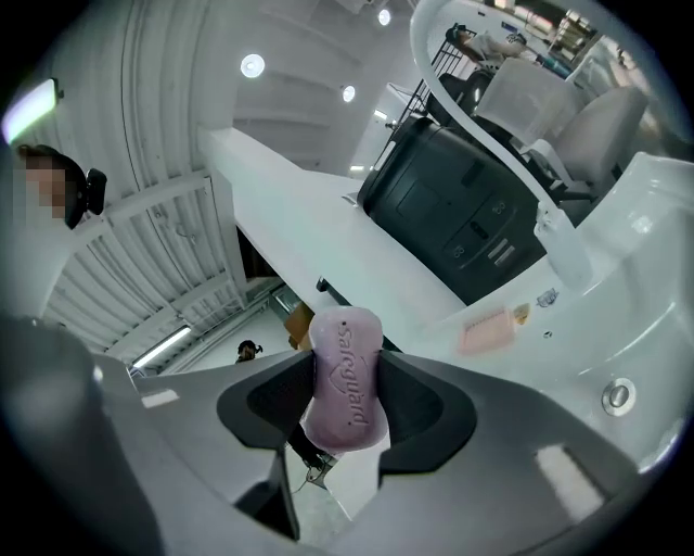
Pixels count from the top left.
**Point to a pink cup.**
Not in frame.

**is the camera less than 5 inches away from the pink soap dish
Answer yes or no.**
No.

